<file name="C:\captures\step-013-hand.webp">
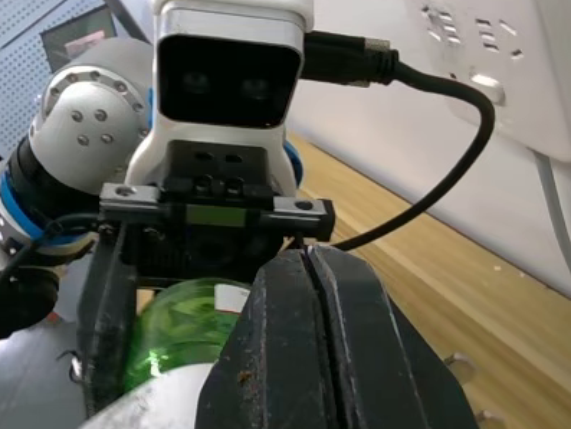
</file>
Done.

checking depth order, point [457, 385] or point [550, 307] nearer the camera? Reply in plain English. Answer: The closer one is point [457, 385].
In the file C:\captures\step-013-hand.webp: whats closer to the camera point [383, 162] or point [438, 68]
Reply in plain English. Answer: That's point [438, 68].
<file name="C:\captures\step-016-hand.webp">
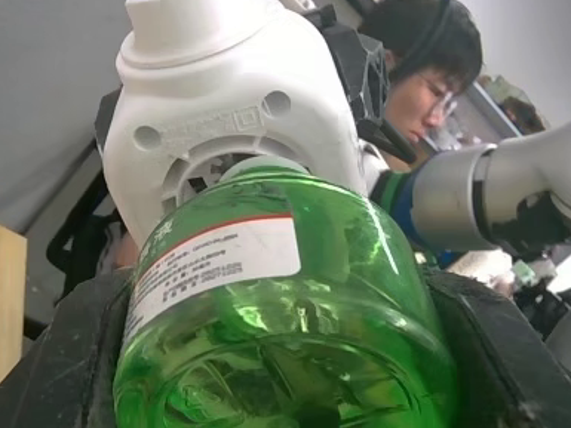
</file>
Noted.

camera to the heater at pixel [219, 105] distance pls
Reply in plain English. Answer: It's about 0.109 m away.
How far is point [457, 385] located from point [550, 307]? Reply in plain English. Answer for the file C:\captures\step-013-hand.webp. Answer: About 0.375 m apart.
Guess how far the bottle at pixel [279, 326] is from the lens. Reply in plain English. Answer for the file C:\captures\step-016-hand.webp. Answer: Depth: 0.064 m.
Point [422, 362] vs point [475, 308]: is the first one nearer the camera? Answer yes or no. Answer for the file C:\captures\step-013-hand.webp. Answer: yes
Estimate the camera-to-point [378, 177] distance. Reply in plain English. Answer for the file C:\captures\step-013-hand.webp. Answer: About 0.583 m.
